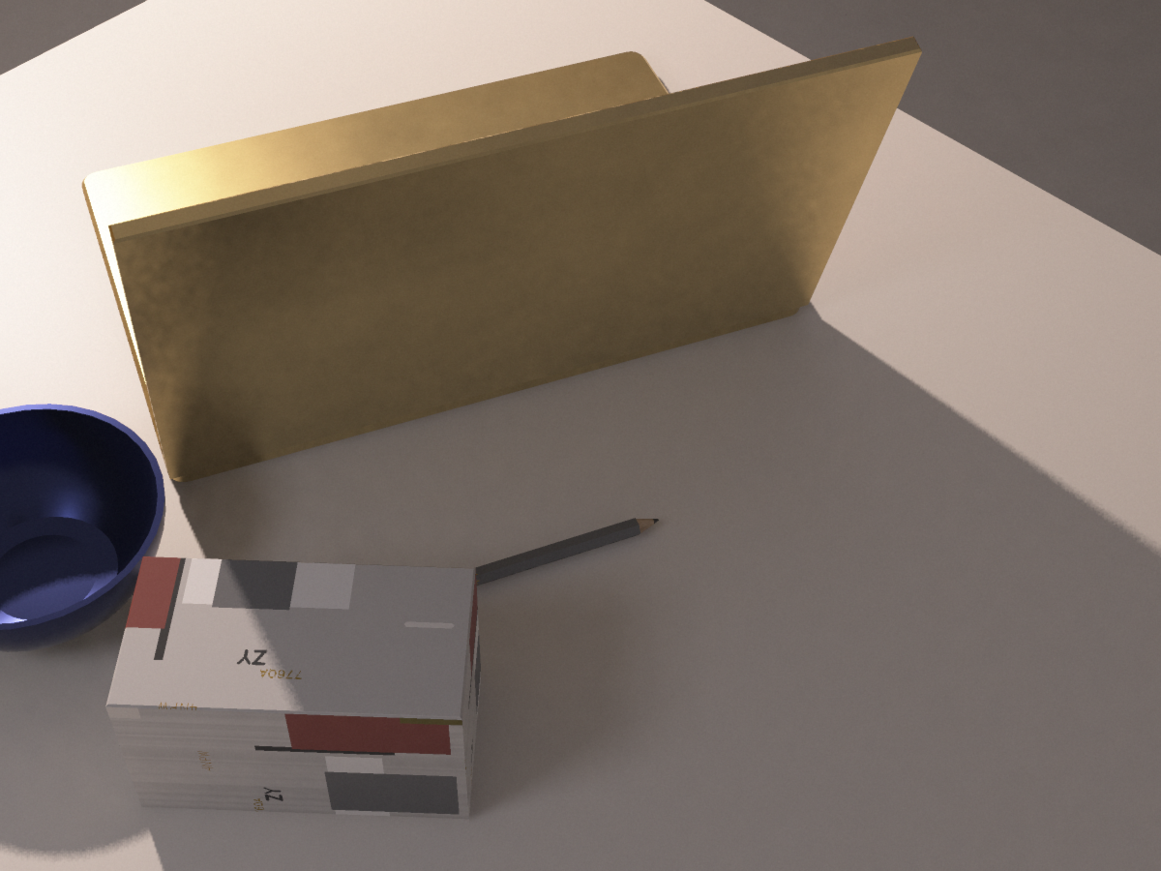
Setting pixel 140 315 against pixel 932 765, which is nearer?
pixel 140 315

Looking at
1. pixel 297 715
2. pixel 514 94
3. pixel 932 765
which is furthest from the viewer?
pixel 514 94

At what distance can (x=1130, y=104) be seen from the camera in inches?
86.82

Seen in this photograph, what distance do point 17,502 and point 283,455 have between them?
11.8 cm

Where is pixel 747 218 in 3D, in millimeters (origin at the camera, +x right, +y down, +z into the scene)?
(72, -94, 746)

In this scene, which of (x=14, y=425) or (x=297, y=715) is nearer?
(x=297, y=715)

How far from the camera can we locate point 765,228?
761mm

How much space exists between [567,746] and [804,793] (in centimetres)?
9.6

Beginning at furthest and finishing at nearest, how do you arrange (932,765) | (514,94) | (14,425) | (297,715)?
(514,94) > (14,425) > (932,765) > (297,715)

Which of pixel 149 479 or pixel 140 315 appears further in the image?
pixel 149 479

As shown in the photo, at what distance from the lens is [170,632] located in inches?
25.07

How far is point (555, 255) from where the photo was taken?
28.14 inches

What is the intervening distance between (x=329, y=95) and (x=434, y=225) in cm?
33.3

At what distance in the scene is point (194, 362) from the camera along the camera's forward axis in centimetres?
68.7

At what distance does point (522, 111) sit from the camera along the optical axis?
938 mm

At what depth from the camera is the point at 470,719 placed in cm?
66.0

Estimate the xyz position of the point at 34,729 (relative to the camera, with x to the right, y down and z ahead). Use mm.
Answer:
(-221, 119, 695)

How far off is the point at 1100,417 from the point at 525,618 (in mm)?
294

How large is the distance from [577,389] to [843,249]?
0.557 feet

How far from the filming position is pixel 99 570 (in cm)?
74.2

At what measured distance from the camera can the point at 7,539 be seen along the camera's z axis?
75.1cm

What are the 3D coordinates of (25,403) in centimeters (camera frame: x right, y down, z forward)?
(-26.1, -1.5, 80.9)

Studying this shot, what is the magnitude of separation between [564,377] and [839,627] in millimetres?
184
